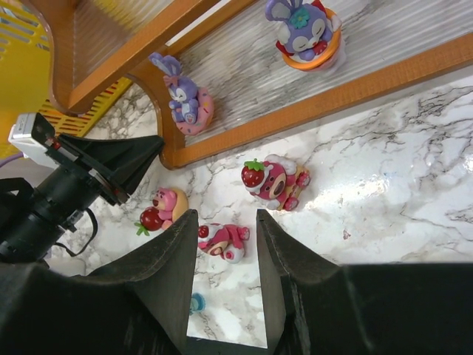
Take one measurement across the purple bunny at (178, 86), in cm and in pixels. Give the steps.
True size ≈ 8.0 cm
Edges: (166, 56), (193, 123)
Size in the image = √((193 - 166)² + (123 - 56)²) = 72 px
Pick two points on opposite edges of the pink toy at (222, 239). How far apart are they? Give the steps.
True size ≈ 3.2 cm
Edges: (219, 255), (225, 225)
Size in the image = √((225 - 219)² + (255 - 225)²) = 31 px
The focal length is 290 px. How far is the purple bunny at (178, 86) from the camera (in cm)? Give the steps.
Distance = focal length × true size / size in the image = 290 × 8.0 / 72 = 32.2 cm
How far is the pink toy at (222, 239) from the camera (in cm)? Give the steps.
Distance = focal length × true size / size in the image = 290 × 3.2 / 31 = 29.9 cm
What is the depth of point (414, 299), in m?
0.032
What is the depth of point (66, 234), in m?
0.636
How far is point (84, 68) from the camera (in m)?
0.302
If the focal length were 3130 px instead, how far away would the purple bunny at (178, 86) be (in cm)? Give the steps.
Distance = focal length × true size / size in the image = 3130 × 8.0 / 72 = 347.8 cm
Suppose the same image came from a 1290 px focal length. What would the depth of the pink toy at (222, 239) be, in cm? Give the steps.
Distance = focal length × true size / size in the image = 1290 × 3.2 / 31 = 133.2 cm
